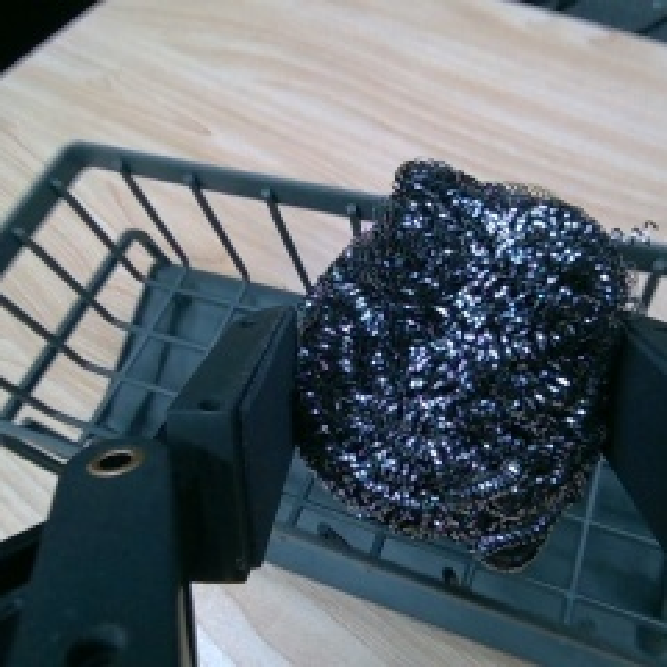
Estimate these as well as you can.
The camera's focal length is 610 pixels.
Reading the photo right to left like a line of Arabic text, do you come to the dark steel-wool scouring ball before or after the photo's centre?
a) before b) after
a) before
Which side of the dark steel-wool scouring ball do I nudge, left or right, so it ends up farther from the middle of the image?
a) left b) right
a) left
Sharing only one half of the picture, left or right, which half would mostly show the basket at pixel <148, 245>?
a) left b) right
a) left
